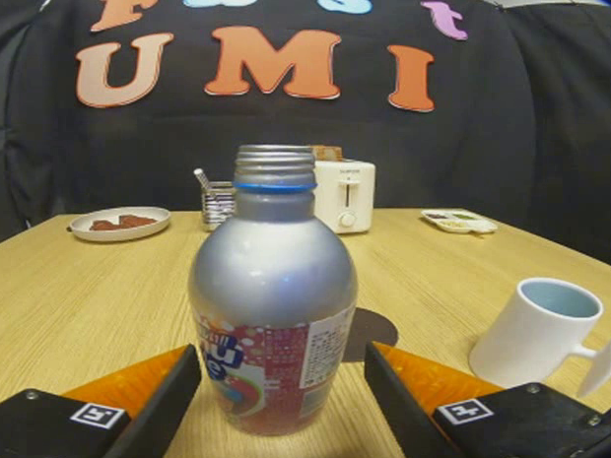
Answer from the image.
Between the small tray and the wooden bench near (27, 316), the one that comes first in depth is the wooden bench.
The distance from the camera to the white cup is 0.129 metres.
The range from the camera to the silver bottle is 0.102 metres.
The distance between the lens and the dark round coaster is 0.250 metres.
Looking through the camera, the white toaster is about 0.543 metres away.
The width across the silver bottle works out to 0.061 metres.
